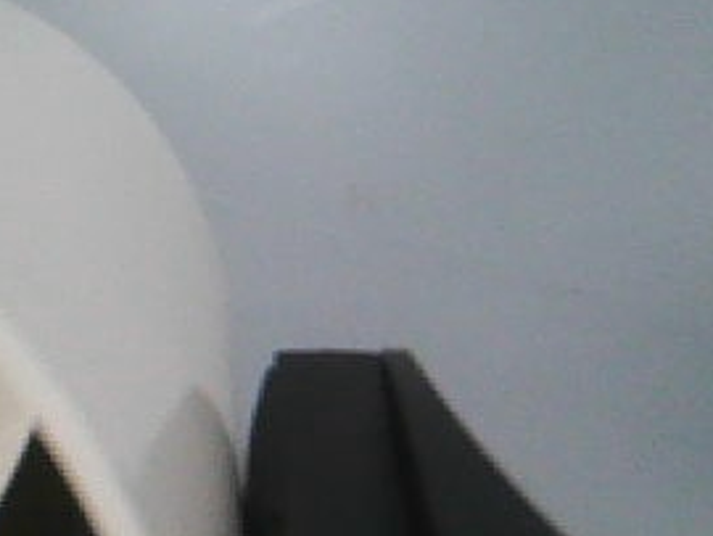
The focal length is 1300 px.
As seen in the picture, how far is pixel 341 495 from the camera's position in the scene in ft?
0.324

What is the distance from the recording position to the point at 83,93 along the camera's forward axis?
0.483 ft

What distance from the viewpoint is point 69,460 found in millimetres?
79

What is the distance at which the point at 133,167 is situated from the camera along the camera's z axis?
142 mm

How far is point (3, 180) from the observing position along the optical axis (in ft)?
0.328

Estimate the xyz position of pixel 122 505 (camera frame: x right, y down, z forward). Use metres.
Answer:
(-0.014, 0.014, 0.078)

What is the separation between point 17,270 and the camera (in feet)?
0.287

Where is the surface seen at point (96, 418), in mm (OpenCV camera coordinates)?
(-16, 9, 82)

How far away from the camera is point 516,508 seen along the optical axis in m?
0.096

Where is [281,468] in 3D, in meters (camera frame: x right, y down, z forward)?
(-0.006, 0.015, 0.100)

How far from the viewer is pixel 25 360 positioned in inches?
3.14

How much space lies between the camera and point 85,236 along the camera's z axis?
0.107 metres
